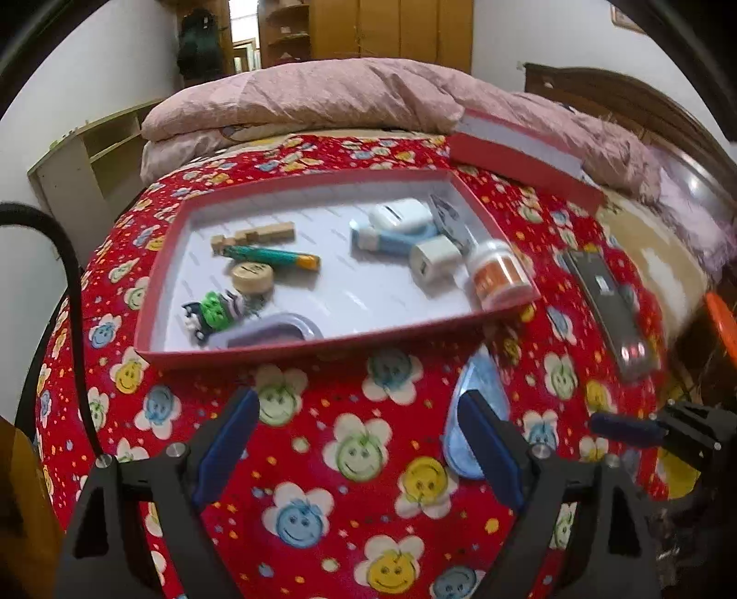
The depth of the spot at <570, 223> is 291 millimetres.
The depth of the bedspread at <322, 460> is 143 millimetres.
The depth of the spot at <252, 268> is 195 millimetres.
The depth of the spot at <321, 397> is 164 millimetres.
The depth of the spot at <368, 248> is 222 millimetres.
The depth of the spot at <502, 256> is 179 millimetres.
